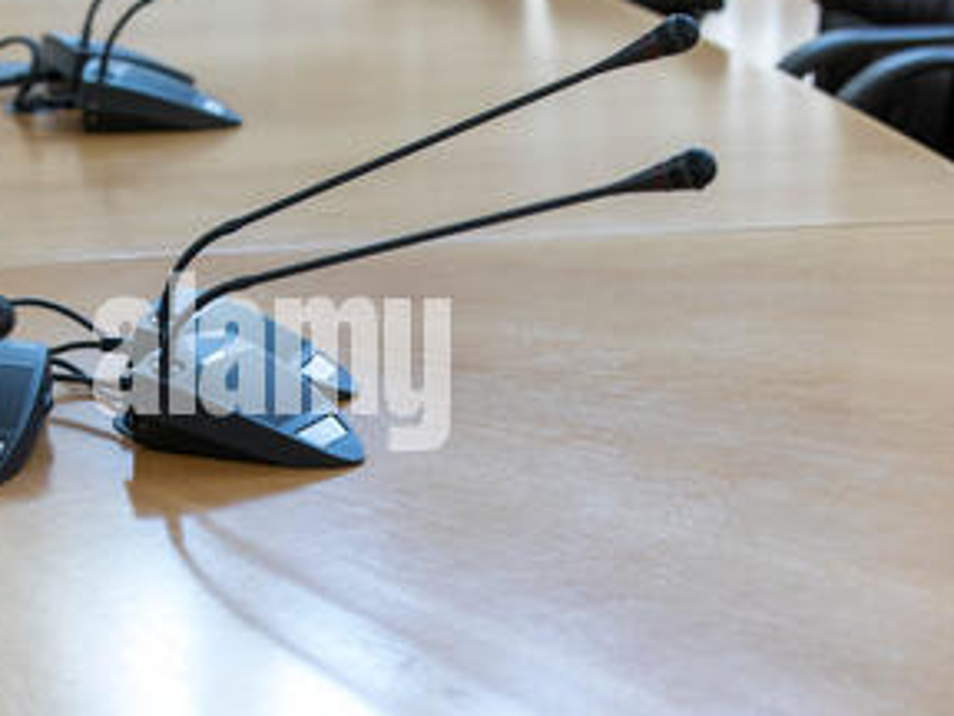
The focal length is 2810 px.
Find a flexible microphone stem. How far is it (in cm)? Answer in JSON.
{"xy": [637, 183], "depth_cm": 165.9}
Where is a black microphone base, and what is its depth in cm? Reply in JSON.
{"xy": [236, 439], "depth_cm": 176.7}
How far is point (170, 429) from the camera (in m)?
1.777
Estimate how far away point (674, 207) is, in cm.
227.3
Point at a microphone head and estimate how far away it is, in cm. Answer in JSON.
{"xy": [657, 41], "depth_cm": 170.3}
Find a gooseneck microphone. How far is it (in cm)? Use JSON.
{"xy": [276, 389], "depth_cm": 180.2}
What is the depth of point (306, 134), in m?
2.527
